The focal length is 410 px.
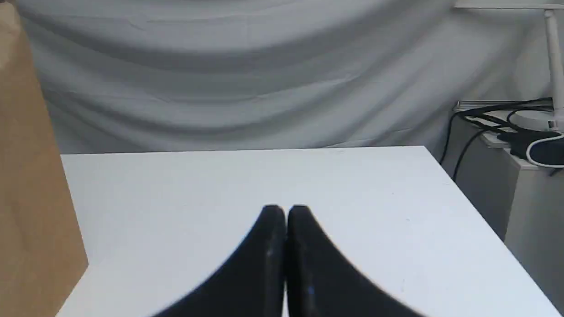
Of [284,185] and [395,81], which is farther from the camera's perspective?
[395,81]

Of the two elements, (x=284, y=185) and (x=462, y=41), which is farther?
(x=462, y=41)

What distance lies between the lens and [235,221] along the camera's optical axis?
1.664 ft

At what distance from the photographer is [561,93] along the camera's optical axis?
0.983 m

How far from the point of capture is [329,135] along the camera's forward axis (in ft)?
4.056

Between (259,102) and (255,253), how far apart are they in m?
1.126

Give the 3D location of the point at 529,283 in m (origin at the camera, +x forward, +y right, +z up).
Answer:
(0.406, 0.238, -0.120)

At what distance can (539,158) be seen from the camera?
0.925 m

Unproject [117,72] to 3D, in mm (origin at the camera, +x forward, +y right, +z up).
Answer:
(1172, -464, 243)

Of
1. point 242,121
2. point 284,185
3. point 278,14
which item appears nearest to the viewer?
point 284,185

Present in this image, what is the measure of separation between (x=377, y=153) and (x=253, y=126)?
623mm

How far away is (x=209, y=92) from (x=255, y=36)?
8.67 inches

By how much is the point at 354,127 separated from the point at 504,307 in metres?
0.874

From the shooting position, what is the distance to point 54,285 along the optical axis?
0.379 meters

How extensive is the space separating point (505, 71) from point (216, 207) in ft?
3.275

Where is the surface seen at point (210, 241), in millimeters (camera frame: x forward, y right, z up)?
(473, -81, -94)

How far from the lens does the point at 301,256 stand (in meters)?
0.087

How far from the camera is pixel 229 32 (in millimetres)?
1084

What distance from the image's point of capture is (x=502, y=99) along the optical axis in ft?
3.943

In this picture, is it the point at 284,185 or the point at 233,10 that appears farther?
the point at 233,10

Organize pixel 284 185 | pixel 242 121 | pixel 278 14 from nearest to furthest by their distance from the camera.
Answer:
pixel 284 185
pixel 278 14
pixel 242 121

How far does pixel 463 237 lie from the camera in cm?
47.2

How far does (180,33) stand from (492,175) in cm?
87.5
